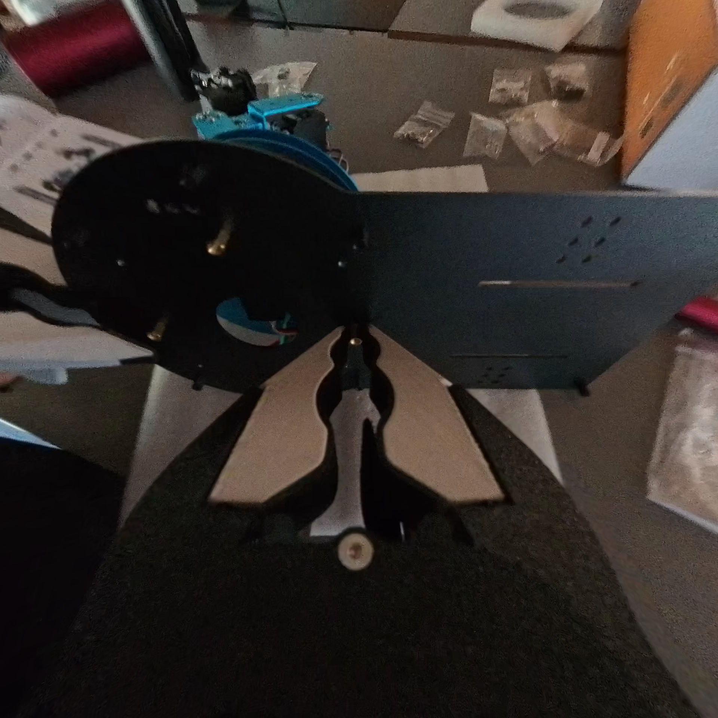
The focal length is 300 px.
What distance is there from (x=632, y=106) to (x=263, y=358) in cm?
41.3

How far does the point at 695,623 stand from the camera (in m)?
0.153

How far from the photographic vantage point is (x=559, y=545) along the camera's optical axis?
0.056 m

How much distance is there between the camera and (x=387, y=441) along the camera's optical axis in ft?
0.251

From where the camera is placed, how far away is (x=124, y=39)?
38.8 cm

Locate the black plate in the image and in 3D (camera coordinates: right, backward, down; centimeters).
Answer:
(505, 248), at (5.7, -11.7, -4.3)

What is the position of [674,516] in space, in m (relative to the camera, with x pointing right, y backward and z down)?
(0.179, -0.171, 0.090)

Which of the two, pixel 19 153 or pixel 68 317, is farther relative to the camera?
pixel 19 153

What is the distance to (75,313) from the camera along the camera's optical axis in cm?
16.0

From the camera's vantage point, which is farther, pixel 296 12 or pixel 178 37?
pixel 296 12

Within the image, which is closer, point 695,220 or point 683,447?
point 695,220

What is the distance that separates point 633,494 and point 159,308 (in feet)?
0.918

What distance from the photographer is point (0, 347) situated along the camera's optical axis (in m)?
0.124

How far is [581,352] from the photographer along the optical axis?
171 millimetres

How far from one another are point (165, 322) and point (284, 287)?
0.069 m

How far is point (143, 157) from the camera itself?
0.300 ft

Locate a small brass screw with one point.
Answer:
(354,341)

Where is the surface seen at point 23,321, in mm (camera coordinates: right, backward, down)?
(-145, -130, -16)
